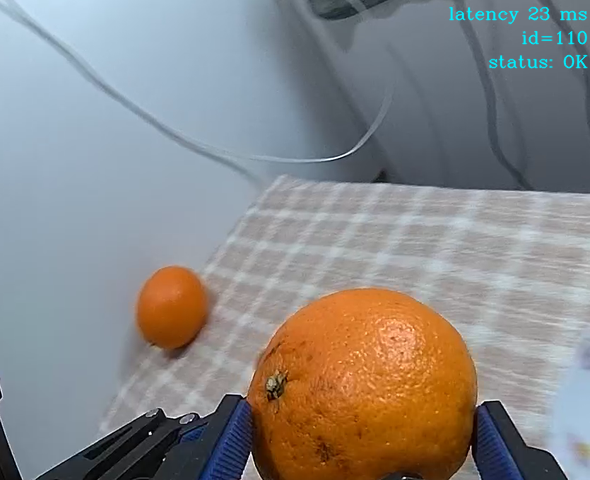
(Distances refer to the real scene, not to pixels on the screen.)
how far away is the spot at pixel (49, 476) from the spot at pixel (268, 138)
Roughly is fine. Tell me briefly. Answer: Estimated: 435 mm.
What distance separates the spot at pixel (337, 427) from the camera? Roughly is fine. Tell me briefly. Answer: 94 mm or so.
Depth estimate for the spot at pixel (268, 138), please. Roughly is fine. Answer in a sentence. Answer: I'd estimate 509 mm.
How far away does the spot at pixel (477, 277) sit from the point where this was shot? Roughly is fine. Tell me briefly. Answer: Estimated at 246 mm.
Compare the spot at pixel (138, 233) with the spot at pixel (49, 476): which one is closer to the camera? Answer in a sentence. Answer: The closer one is the spot at pixel (49, 476).
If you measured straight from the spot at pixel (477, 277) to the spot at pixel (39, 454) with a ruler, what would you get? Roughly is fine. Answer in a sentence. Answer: That's roughly 431 mm.
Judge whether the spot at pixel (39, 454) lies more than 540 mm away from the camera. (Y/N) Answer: N
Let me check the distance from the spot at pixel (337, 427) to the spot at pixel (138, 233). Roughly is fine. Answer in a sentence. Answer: It comes to 368 mm.
